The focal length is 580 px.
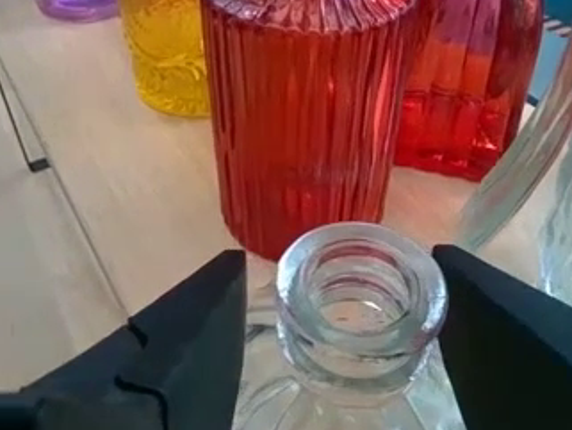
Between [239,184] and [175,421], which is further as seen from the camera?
[239,184]

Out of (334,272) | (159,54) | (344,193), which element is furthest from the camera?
(159,54)

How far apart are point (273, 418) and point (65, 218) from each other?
301 mm

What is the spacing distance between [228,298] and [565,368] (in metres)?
0.04

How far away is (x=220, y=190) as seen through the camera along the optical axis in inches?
7.87

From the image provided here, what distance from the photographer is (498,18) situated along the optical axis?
0.18 metres

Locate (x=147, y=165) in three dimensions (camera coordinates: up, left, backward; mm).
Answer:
(20, 55, -230)

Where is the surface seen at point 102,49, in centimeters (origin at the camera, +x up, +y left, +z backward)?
(8.5, 9.4, -29.2)

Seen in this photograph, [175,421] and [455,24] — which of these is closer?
[175,421]

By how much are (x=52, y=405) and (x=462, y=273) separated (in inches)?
2.80

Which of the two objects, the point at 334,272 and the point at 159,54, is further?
the point at 159,54

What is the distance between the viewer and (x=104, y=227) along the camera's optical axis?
20.8 centimetres

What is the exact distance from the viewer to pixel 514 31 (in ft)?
0.60

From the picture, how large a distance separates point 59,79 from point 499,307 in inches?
9.75

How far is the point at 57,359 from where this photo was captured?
0.34 m

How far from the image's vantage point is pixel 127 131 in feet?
0.81

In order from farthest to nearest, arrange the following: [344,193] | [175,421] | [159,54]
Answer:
[159,54]
[344,193]
[175,421]

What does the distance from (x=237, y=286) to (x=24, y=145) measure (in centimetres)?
43.0

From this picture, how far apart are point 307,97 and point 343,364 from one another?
0.08m

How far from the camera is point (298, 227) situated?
7.32 inches

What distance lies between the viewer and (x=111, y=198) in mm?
218

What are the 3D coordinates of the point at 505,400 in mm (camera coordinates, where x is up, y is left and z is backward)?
(-26, -31, -82)

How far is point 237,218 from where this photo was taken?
7.63 inches
